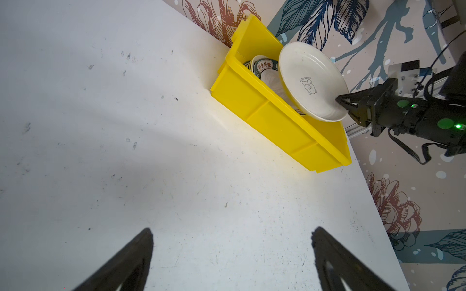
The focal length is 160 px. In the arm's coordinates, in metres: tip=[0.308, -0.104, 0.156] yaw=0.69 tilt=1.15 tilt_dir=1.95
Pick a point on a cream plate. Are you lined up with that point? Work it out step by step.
Cream plate: at (313, 80)
Where the gripper would land if lowered vertically: (161, 247)
Offset right in the picture: about 0.249 m
Offset up in the picture: about 0.326 m
Picture right, in the arm's axes = (cos(yaw), sin(yaw)) = (cos(0.69), sin(0.69)) = (0.771, 0.637)
Picture up, in the arm's axes = (-sin(yaw), cos(yaw)) = (-0.637, 0.771)
Move = offset right * picture right + offset up * picture up = 0.249 * (0.771, 0.637) + 0.326 * (-0.637, 0.771) = (-0.016, 0.410) m
New position = tip + move = (0.308, -0.104) + (-0.016, 0.410) = (0.292, 0.306) m
Length of the move = sqrt((-0.016)^2 + 0.410^2) = 0.410 m
Lined up (within 0.02 m)? 0.410 >= 0.02, so no
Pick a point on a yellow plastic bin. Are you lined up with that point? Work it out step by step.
Yellow plastic bin: at (311, 140)
Where the gripper would land if lowered vertically: (161, 247)
Offset right in the picture: about 0.256 m
Offset up in the picture: about 0.192 m
Picture right, in the arm's axes = (cos(yaw), sin(yaw)) = (cos(0.69), sin(0.69)) = (0.771, 0.637)
Picture up, in the arm's axes = (-sin(yaw), cos(yaw)) = (-0.637, 0.771)
Move = offset right * picture right + offset up * picture up = 0.256 * (0.771, 0.637) + 0.192 * (-0.637, 0.771) = (0.075, 0.311) m
New position = tip + move = (0.308, -0.104) + (0.075, 0.311) = (0.383, 0.207) m
Length of the move = sqrt(0.075^2 + 0.311^2) = 0.320 m
Lined up (within 0.02 m)? 0.320 >= 0.02, so no
